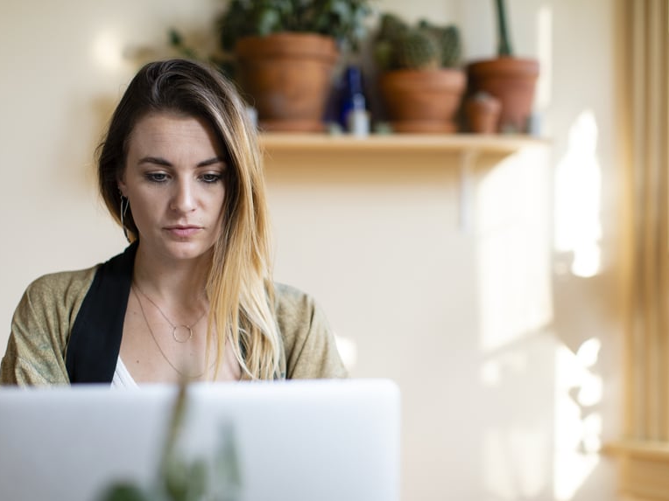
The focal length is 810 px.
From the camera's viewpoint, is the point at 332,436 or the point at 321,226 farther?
the point at 321,226

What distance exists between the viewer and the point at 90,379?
137 centimetres

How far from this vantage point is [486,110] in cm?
244

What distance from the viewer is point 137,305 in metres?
1.50

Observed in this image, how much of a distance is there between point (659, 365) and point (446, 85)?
111 centimetres

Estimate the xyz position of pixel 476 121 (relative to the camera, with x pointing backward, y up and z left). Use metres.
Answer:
(-2.46, 0.39, -0.43)

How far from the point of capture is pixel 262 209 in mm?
1460

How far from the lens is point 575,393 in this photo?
2.65 meters

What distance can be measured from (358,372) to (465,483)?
0.50 m

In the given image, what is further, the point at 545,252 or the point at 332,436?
the point at 545,252

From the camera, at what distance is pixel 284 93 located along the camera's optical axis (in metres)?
2.36

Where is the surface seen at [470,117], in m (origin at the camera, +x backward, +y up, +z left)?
(-2.49, 0.41, -0.42)

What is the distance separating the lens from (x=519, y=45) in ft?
8.52

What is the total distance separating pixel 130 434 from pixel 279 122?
1.72 m

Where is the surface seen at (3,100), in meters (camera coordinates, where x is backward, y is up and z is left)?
(-2.41, 0.45, 0.98)

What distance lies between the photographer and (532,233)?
2612 mm

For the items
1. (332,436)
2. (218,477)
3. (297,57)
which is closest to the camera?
(218,477)

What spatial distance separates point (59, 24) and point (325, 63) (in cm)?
80

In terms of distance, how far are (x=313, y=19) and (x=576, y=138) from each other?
929mm

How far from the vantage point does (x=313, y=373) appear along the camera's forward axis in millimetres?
1471

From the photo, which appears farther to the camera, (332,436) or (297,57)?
(297,57)

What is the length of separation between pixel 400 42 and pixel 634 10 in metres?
0.77

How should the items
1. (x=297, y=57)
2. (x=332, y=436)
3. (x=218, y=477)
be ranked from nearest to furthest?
(x=218, y=477) → (x=332, y=436) → (x=297, y=57)
